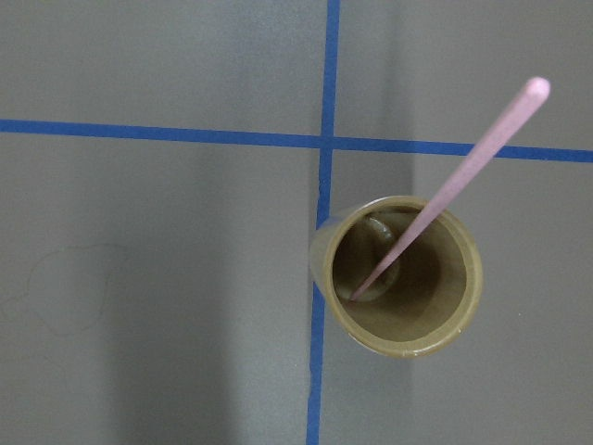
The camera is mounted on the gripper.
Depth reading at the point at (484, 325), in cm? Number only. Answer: 34.9
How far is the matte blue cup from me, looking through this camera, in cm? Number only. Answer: not in view
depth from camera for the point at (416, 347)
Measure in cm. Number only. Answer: 21.7
